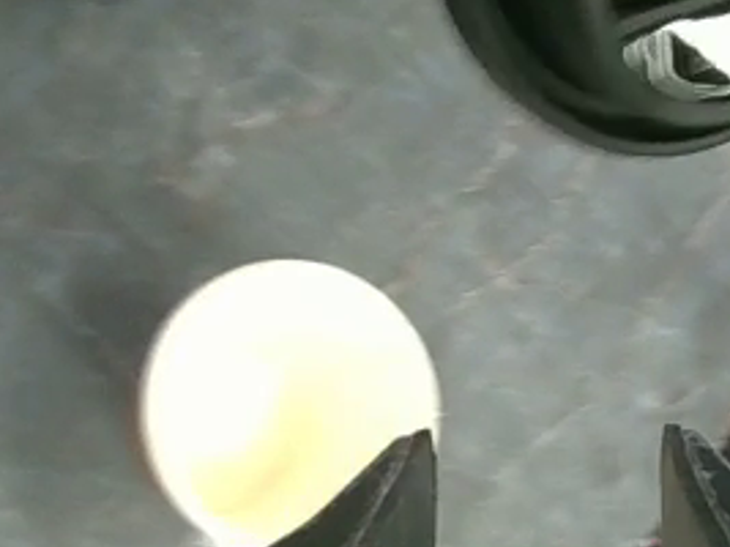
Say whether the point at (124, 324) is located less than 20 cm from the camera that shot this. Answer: No.
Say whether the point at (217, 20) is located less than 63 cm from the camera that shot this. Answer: Yes.
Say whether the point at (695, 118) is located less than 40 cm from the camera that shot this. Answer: Yes.
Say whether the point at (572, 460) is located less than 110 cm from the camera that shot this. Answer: Yes.
